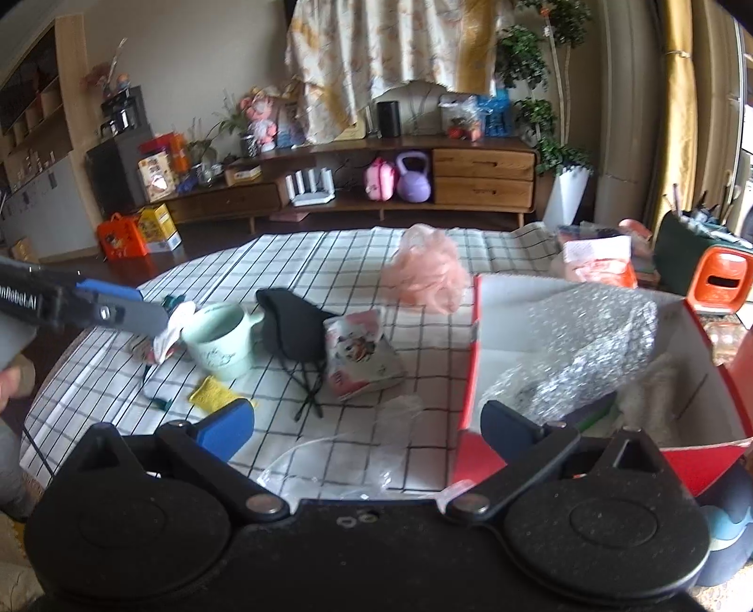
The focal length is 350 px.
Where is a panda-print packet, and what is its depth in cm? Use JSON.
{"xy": [362, 360], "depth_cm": 40.8}
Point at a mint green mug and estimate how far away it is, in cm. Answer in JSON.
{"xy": [210, 349], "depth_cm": 37.5}
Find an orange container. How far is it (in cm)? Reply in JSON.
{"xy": [121, 241], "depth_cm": 204.6}
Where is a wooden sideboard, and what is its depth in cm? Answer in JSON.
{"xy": [490, 175], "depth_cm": 152.7}
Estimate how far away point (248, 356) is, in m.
0.420
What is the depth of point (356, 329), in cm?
44.6
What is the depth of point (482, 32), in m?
1.253
